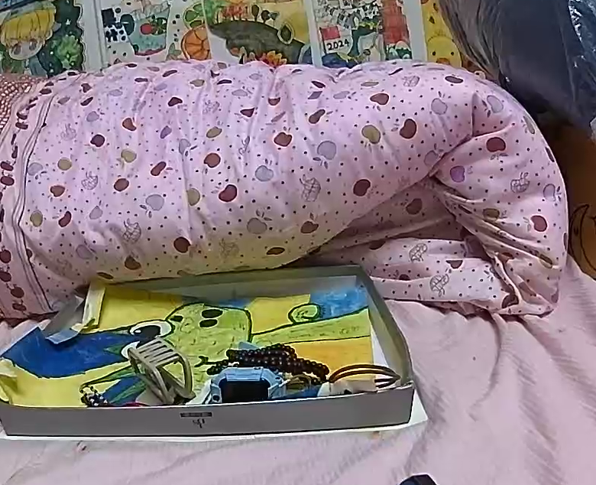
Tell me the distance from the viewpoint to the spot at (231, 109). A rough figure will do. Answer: roughly 0.52 m
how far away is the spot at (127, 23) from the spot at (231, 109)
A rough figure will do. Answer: roughly 0.76 m
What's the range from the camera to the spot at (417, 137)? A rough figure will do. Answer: roughly 0.45 m
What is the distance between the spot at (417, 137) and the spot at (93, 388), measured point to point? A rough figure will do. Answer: roughly 0.39 m
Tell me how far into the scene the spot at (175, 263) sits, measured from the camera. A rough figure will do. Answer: roughly 0.49 m
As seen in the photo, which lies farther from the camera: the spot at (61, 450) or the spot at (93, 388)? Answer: the spot at (93, 388)
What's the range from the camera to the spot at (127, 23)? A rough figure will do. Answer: roughly 1.06 m
